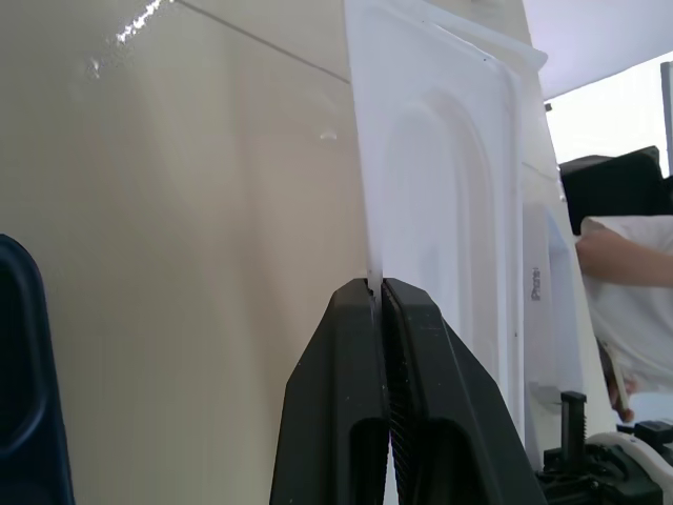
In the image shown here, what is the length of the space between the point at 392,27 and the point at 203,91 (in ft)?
0.242

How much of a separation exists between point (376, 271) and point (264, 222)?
81 mm

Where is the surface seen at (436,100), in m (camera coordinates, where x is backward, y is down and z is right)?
(-0.143, -0.054, 0.035)

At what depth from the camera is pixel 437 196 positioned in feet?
0.487

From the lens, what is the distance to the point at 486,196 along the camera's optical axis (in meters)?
0.162

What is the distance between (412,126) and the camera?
138 millimetres

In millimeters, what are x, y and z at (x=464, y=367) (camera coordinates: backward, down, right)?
(-68, 18, 21)

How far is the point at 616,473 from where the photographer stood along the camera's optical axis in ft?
0.758

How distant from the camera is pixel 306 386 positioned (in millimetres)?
64

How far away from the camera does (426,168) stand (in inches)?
5.66

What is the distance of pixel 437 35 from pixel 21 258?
137mm

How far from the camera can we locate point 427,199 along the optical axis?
14.4 cm

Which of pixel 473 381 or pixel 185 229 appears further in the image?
pixel 185 229

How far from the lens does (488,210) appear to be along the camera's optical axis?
0.536 feet

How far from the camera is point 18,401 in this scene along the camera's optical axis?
0.290ft

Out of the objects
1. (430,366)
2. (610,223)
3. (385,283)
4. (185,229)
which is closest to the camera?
(430,366)

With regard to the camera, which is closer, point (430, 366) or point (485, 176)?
point (430, 366)

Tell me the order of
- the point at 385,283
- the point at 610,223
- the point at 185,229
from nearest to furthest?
the point at 385,283 → the point at 185,229 → the point at 610,223

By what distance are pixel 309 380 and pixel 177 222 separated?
3.53 inches

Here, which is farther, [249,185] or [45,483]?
[249,185]

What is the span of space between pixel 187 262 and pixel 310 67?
124 millimetres

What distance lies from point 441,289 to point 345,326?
86 mm

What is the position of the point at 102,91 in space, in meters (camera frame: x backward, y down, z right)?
(-0.123, -0.050, -0.071)
